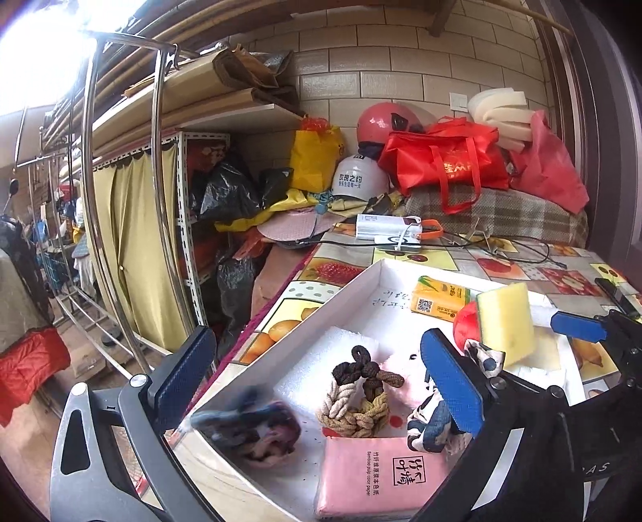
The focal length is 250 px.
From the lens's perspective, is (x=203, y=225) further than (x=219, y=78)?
Yes

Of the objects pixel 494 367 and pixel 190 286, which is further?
pixel 190 286

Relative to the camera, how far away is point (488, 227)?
640mm

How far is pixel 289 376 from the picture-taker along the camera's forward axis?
6.77 inches

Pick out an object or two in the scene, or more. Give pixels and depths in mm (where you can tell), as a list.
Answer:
- pink tissue pack (381, 475)
- metal rack (158, 177): 571 mm
- yellow sponge (505, 323): 134 mm
- white tray (353, 285): 275 mm

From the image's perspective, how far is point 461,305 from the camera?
9.60 inches

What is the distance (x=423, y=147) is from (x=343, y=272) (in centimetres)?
52.9

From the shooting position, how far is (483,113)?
1.926 ft

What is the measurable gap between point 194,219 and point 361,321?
2.693ft

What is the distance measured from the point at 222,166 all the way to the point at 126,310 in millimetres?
1094

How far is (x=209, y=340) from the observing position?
10.1 centimetres

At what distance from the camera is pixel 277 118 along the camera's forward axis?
0.763 metres

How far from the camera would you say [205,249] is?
3.212ft

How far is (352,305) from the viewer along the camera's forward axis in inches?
10.79

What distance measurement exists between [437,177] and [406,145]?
5.41 inches

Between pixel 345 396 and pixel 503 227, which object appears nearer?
pixel 345 396

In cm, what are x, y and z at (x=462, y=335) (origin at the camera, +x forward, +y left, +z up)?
(19.3, -13.4, -6.5)

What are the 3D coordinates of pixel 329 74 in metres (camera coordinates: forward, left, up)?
(0.885, -0.054, 0.868)
